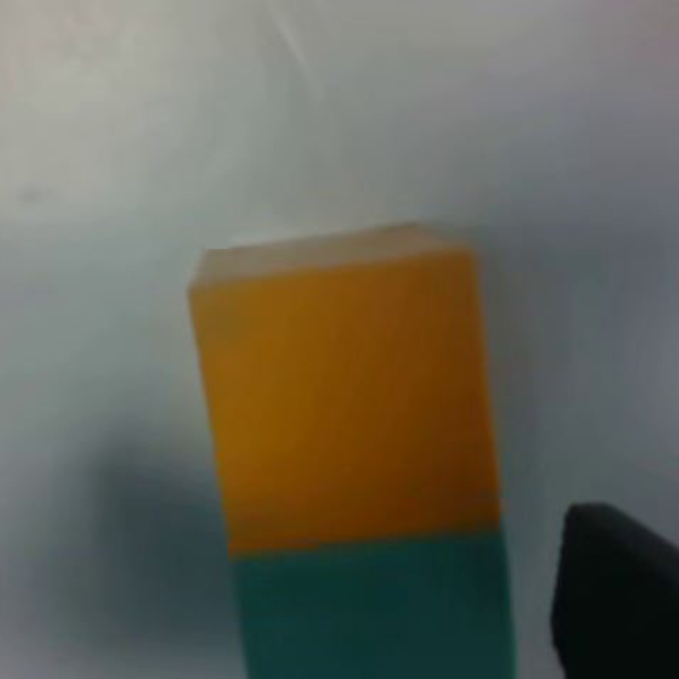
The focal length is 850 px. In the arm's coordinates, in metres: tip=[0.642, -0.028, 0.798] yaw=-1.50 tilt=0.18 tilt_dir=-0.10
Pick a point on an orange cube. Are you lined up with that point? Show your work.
Orange cube: pixel (348, 396)
Spot straight below the gripper: (257, 563)
Error right in the image ≈ 0.012 m
Error up in the image ≈ 0.025 m
Image right, in the arm's axes = (cos(yaw), sin(yaw)) = (cos(-1.50), sin(-1.50)) = (0.071, -0.997)
Image up, in the arm's axes = (-sin(yaw), cos(yaw)) = (0.997, 0.071)
Move = error right × image right + error up × image up = 0.012 × (0.071, -0.997) + 0.025 × (0.997, 0.071) = (0.026, -0.010) m
Target = tip + move = (0.642, -0.028) + (0.026, -0.010) = (0.668, -0.038) m
Length of the move = √(0.026² + (-0.010)²) = 0.028 m
Lined up (within 0.02 m)? 0.028 ≥ 0.02, so no
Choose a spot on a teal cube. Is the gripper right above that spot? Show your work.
Teal cube: pixel (376, 616)
Spot straight below the gripper: (257, 563)
Error right in the image ≈ 0.016 m
Error up in the image ≈ -0.004 m
Image right, in the arm's axes = (cos(yaw), sin(yaw)) = (cos(-1.50), sin(-1.50)) = (0.071, -0.997)
Image up, in the arm's axes = (-sin(yaw), cos(yaw)) = (0.997, 0.071)
Move = error right × image right + error up × image up = 0.016 × (0.071, -0.997) + (-0.004) × (0.997, 0.071) = (-0.003, -0.016) m
Target = tip + move = (0.642, -0.028) + (-0.003, -0.016) = (0.639, -0.044) m
Length of the move = √((-0.003)² + (-0.016)²) = 0.016 m
Lined up (within 0.02 m)? 0.016 < 0.02, so yes
